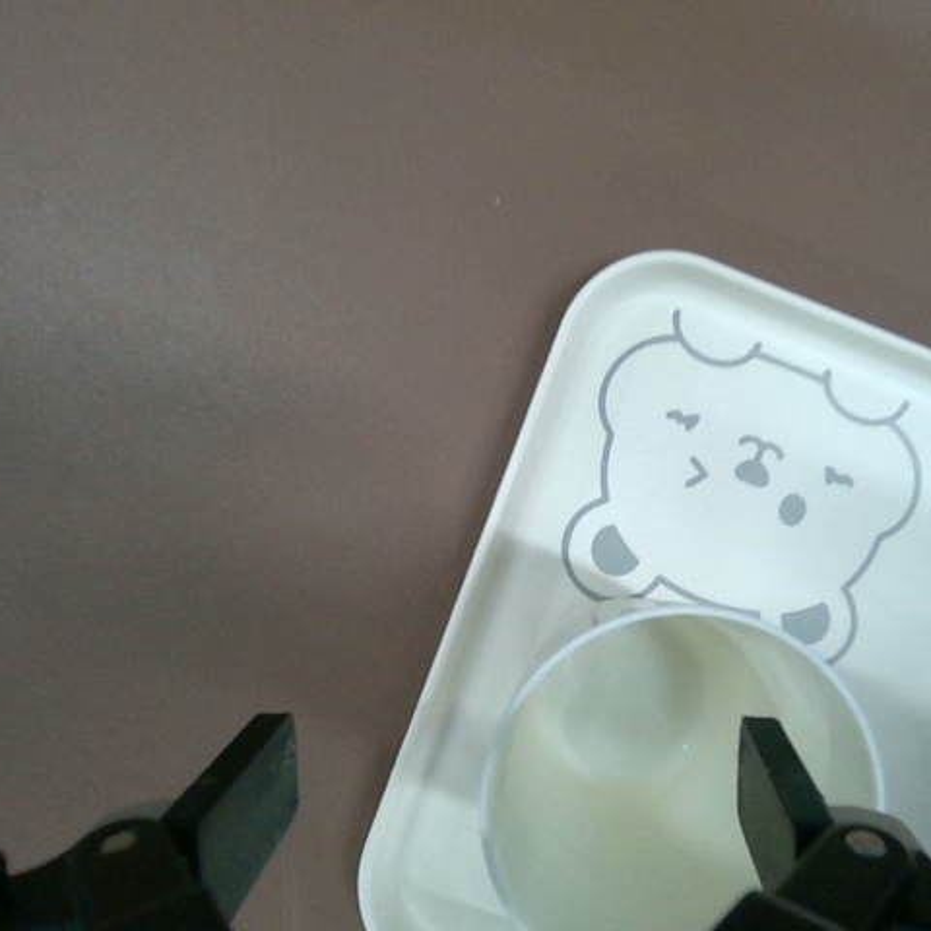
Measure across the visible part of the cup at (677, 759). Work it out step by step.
Actual span: about 9.8 cm
Edges: (497, 885), (816, 663)
Span in the image = sqrt((816 - 497)^2 + (885 - 663)^2) = 389 px
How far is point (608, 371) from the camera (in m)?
0.22
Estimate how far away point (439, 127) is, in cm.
22.7
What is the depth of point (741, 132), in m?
0.23
